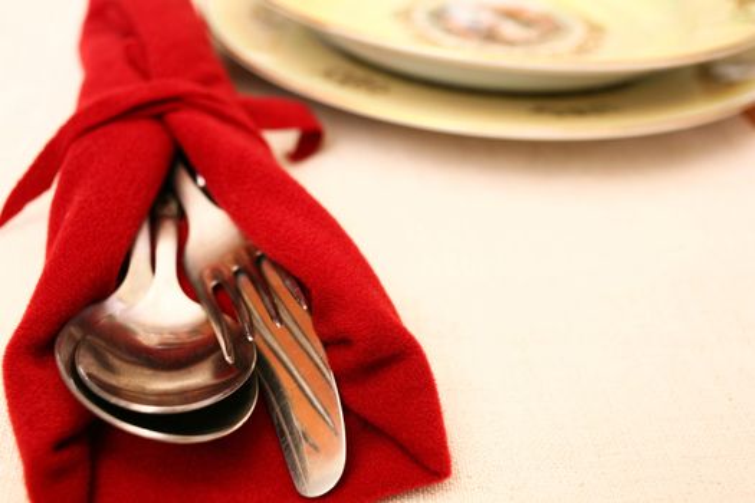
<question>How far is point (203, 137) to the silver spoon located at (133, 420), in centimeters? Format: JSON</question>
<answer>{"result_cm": 11.6}</answer>
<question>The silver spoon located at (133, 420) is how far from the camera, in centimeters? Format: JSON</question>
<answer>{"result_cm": 28.1}</answer>
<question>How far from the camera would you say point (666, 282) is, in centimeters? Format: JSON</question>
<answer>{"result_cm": 38.0}</answer>
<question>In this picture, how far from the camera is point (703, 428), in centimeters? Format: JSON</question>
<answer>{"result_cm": 32.3}</answer>
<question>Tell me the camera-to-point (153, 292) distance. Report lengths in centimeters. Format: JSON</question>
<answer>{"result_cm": 31.8}</answer>
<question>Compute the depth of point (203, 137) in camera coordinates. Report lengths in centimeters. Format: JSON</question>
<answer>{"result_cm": 36.8}</answer>
